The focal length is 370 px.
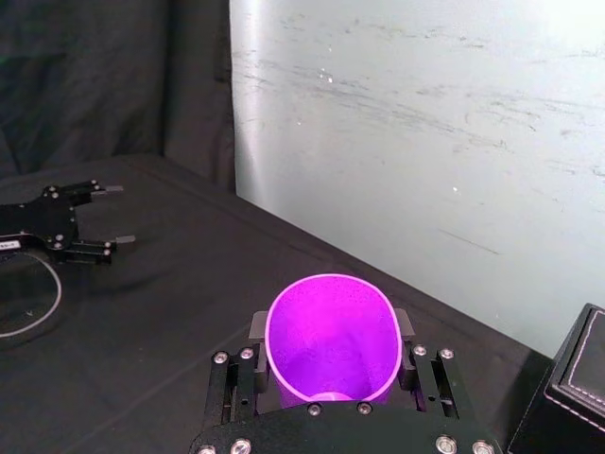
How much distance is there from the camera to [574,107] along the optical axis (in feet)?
1.684

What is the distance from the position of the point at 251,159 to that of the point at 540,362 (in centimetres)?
85.2

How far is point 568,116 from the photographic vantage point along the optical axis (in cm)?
52.1

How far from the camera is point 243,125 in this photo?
3.382 ft

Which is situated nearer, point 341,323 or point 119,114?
point 341,323

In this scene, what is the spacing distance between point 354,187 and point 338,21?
0.334m

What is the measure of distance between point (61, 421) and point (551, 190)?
672 mm

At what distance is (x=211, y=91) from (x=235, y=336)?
646 mm

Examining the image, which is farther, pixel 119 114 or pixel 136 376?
pixel 119 114

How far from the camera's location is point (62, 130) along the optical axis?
733mm

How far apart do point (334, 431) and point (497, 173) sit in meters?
0.606

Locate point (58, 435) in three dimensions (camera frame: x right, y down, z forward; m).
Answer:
(-0.199, 0.162, 0.295)

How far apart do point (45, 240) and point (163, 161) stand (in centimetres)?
49.6

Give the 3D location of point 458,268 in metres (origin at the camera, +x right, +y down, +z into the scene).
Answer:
(0.295, 0.068, 0.717)

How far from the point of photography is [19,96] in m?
0.664

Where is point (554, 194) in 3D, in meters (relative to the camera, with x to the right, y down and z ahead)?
(0.379, -0.059, 0.564)

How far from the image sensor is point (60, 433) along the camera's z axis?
29.7 centimetres

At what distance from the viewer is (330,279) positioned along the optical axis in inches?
6.99

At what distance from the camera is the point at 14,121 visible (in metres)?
0.672

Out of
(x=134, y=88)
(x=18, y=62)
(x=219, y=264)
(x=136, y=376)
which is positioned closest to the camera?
(x=136, y=376)

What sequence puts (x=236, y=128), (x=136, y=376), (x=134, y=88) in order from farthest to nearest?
(x=236, y=128) > (x=134, y=88) > (x=136, y=376)

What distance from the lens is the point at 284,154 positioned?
3.143 ft
